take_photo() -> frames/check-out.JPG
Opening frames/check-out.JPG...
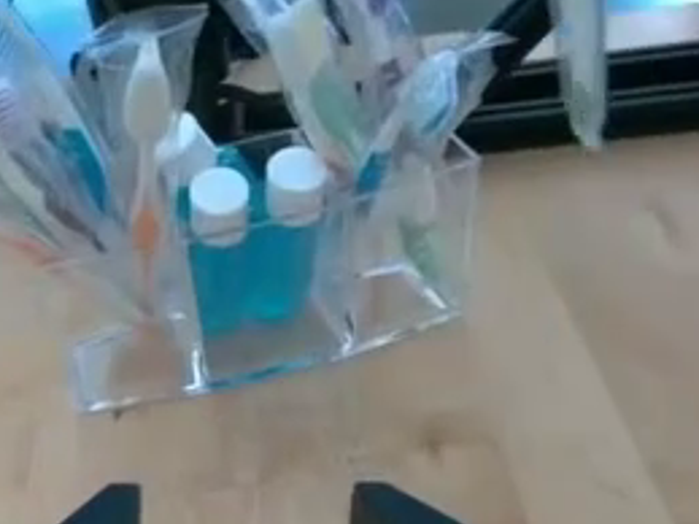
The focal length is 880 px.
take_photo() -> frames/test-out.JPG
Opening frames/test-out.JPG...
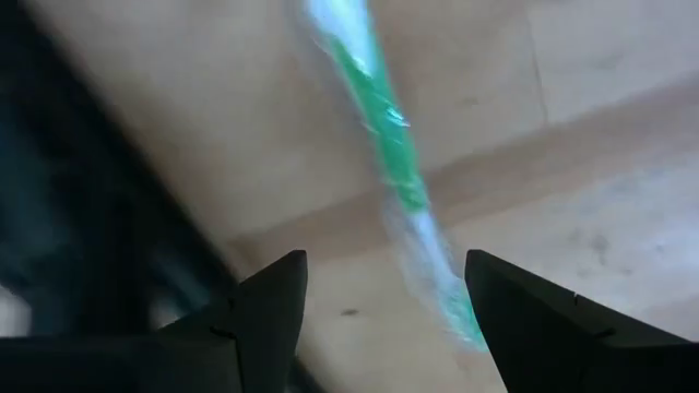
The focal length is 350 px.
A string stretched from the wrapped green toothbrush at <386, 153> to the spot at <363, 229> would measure 32 millimetres.
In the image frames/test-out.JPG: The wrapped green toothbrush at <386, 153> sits 120 millimetres from the camera.
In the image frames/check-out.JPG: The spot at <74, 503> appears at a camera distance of 319 millimetres.
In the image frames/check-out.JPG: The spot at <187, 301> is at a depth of 353 millimetres.
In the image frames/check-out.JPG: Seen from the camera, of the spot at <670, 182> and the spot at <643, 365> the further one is the spot at <670, 182>.
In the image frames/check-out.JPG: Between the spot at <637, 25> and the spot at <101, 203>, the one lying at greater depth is the spot at <637, 25>.
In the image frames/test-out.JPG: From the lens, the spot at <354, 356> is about 176 millimetres away.
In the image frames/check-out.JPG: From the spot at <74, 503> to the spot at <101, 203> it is 118 millimetres.
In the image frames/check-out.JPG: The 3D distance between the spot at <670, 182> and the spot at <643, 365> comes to 151 millimetres.
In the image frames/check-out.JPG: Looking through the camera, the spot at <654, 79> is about 569 millimetres away.
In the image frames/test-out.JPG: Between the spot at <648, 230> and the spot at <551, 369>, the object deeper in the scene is the spot at <648, 230>.
